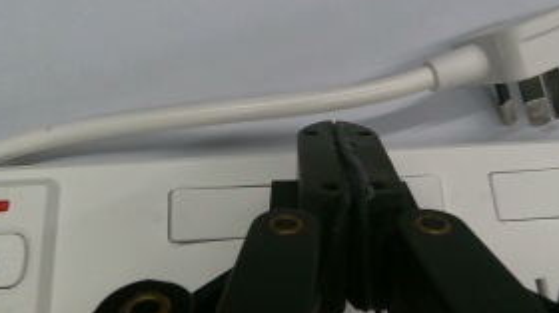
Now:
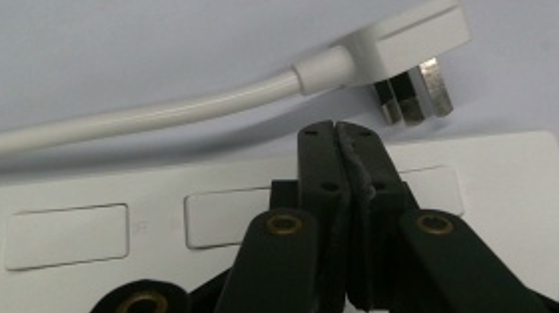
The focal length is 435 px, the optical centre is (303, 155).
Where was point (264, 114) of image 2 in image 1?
[384, 107]
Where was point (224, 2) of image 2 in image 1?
out of view
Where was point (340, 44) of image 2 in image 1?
[473, 43]
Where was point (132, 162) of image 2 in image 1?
[259, 147]
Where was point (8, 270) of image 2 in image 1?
[172, 242]
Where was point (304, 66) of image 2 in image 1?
[440, 64]
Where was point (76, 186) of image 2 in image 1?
[232, 167]
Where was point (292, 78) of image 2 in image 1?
[426, 74]
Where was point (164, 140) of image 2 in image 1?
[289, 127]
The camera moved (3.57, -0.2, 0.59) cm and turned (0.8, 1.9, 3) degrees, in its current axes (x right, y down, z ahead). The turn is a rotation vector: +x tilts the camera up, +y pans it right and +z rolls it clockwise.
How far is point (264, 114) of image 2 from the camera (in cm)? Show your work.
Same point in image 1: (384, 107)
Lens distortion: small
Corrected for the turn = (384, 107) rotated by (-0.8, -1.9, -3) degrees = (367, 110)
Shift in x = 367 − 264 = 103 px
Pixels from centre = 367 − 303 = 64 px
Depth = (focal length × move right − pixels from centre × move ahead) ÷ shift = (435 × 3.57 − 64 × 0.59) ÷ 103 = (1552.95 − 37.76) ÷ 103 = 1515.19 ÷ 103 = 14.7 cm
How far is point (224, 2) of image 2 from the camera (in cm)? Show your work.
Same point in image 1: out of view, so can't triangulate
Estimated depth ≈ 16.0 cm
